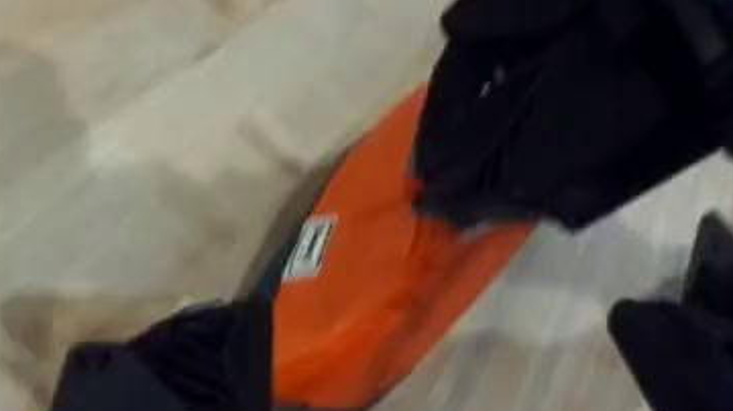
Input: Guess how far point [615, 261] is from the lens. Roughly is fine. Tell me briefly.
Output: The estimated depth of point [615, 261] from the camera is 60 cm.
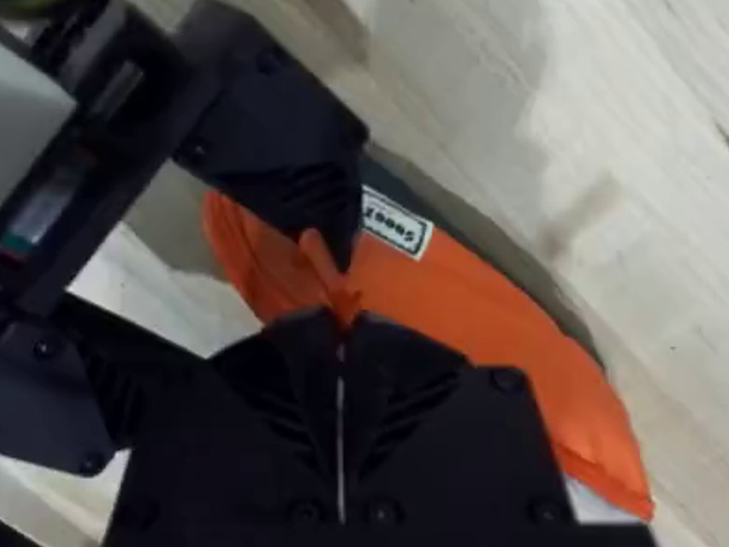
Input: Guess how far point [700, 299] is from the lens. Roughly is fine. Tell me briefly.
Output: The estimated depth of point [700, 299] from the camera is 33 cm.
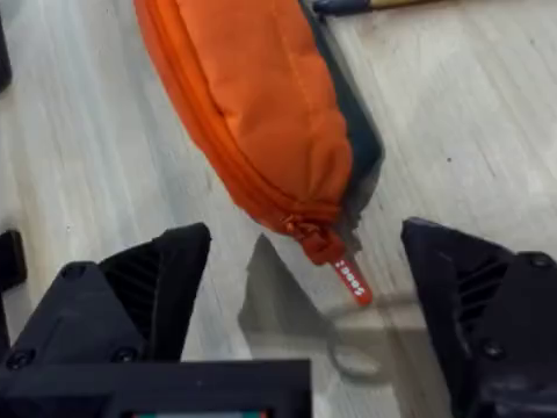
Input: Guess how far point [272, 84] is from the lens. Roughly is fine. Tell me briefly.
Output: The estimated depth of point [272, 84] from the camera is 17 cm.
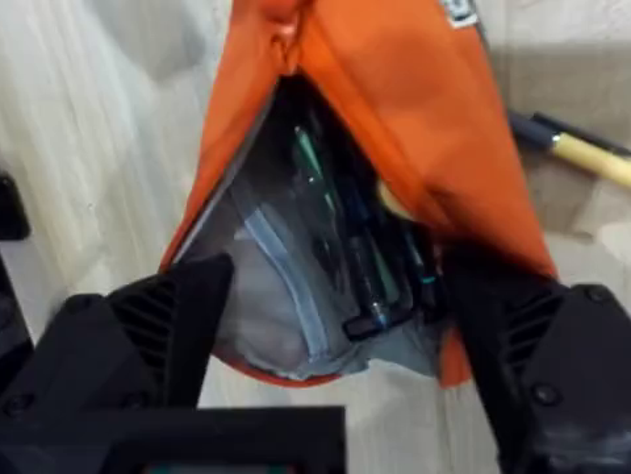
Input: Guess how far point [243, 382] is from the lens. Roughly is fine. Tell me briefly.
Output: The estimated depth of point [243, 382] from the camera is 32 cm.
